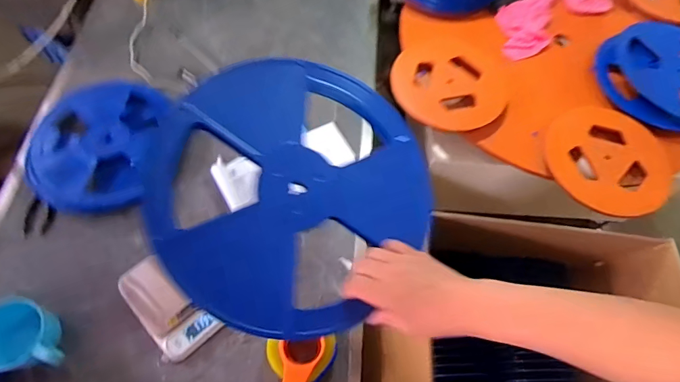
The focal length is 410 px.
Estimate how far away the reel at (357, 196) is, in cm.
47.7
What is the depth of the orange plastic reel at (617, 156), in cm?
91.3
